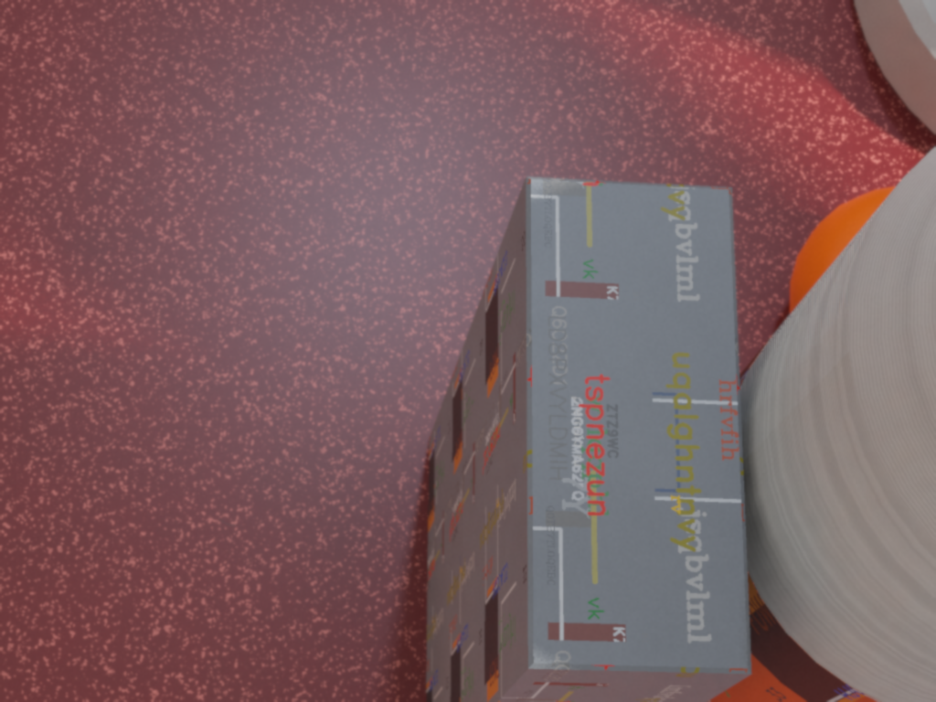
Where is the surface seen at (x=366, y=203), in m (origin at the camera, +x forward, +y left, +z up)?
(0.543, 0.028, 0.041)

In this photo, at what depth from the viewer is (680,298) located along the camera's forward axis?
0.353m

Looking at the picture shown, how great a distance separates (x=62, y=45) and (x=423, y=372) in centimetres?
13.7

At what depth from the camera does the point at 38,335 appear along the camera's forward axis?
52.0cm

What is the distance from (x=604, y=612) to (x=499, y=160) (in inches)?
9.44

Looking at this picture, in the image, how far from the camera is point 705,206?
0.359 m

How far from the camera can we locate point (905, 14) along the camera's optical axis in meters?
0.547

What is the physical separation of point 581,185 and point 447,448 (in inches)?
5.19

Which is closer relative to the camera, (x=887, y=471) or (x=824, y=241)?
(x=887, y=471)

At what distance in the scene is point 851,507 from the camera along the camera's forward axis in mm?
306

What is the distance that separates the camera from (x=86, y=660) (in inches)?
19.51

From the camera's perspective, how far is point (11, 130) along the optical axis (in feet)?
1.764

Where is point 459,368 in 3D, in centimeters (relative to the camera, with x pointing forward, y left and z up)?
(45.6, 0.2, -0.4)

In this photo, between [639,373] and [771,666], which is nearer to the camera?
[639,373]

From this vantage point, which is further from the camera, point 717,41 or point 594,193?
point 717,41

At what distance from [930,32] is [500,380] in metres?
0.222

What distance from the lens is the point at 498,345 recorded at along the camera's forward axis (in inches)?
15.22
